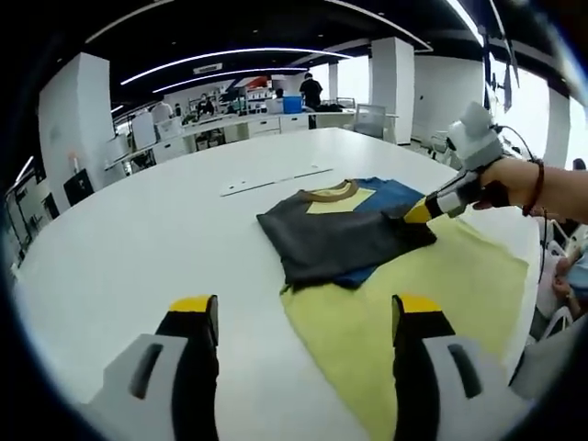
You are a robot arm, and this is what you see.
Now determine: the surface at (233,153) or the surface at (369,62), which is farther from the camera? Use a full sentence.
In this photo, of the surface at (233,153) and the surface at (369,62), the more distant one is the surface at (369,62).

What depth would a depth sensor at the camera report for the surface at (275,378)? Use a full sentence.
Relative to the camera, the surface at (275,378) sits at a depth of 12 centimeters.

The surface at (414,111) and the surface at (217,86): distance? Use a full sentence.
From the surface at (414,111) to the surface at (217,86) it is 622 centimeters.

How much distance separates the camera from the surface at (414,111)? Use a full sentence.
The range from the camera to the surface at (414,111) is 402 centimeters.

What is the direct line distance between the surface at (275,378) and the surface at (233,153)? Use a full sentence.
Taking depth into account, the surface at (275,378) and the surface at (233,153) are 73 centimeters apart.

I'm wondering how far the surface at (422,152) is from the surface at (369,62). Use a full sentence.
The surface at (369,62) and the surface at (422,152) are 296 centimeters apart.

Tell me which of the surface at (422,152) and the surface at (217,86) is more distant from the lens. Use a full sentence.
Comparing how far the surface at (422,152) and the surface at (217,86) are from the camera, the farther is the surface at (217,86).

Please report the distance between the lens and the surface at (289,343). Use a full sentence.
The z-distance from the camera to the surface at (289,343) is 15 centimeters.

